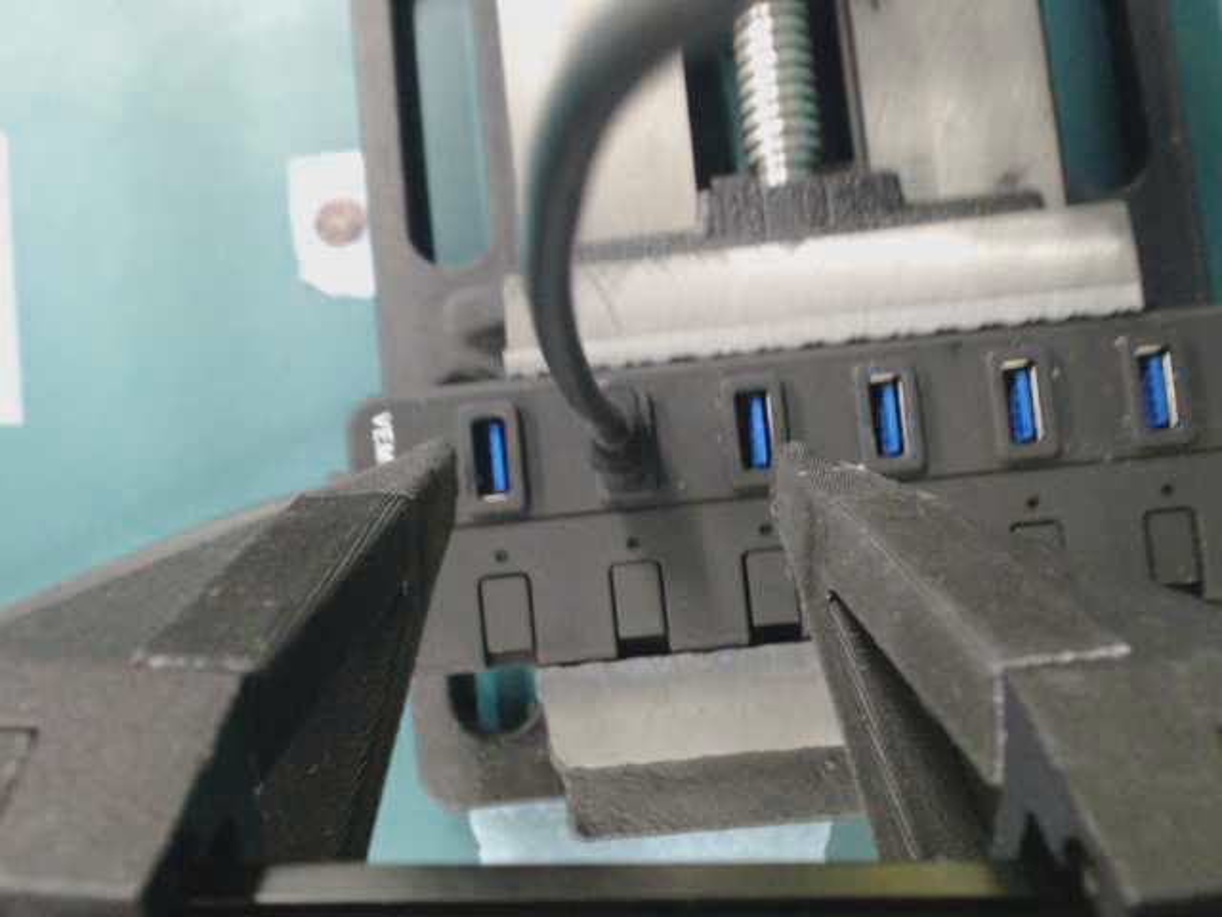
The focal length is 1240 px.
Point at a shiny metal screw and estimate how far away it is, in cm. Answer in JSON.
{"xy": [774, 56], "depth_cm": 21.0}
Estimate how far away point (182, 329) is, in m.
0.255
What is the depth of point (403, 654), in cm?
13.9
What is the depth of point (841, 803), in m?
0.196
